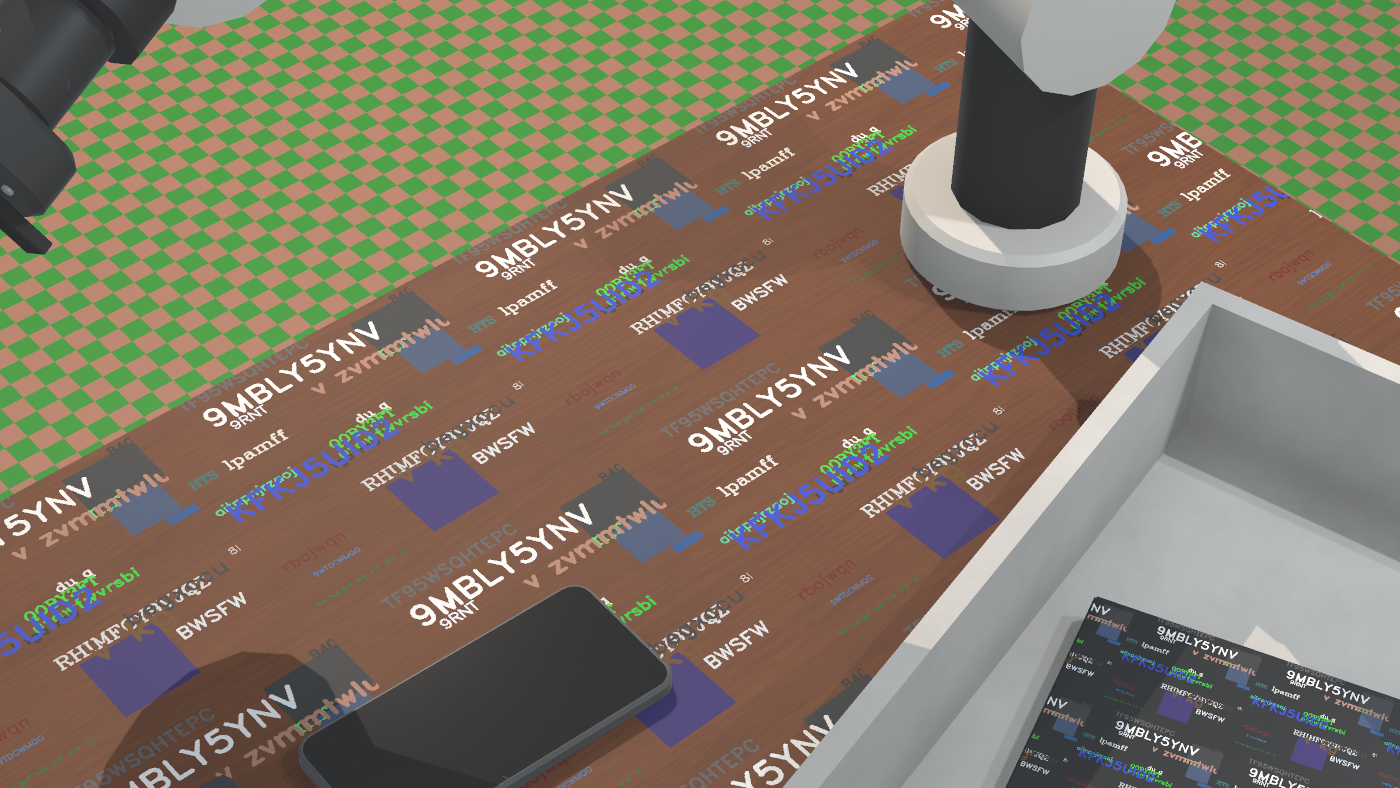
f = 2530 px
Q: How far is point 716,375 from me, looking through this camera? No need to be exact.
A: 117 centimetres
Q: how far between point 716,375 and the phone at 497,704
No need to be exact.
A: 22 centimetres
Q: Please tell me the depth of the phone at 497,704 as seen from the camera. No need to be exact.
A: 102 centimetres
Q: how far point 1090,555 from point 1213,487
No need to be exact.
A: 7 centimetres
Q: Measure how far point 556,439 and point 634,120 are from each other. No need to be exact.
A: 118 centimetres
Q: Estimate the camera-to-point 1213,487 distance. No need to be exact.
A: 112 centimetres
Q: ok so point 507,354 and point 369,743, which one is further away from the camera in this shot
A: point 507,354
